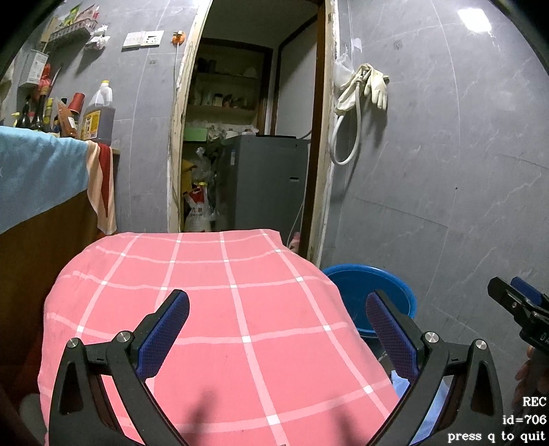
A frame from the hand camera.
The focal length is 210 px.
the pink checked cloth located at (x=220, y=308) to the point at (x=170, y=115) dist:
75.2 cm
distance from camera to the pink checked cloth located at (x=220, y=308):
25.4 cm
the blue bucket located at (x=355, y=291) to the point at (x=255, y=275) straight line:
38.8 cm
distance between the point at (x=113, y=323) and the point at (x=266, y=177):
119.9 cm
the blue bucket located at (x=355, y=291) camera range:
59.2 cm
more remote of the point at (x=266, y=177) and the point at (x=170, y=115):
The point at (x=266, y=177)
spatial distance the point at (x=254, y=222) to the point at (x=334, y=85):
94.8 cm
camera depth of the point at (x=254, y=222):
133.9 cm
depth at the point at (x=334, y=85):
86.3 cm
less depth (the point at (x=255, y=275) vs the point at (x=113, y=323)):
The point at (x=113, y=323)
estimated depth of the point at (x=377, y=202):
88.3 cm
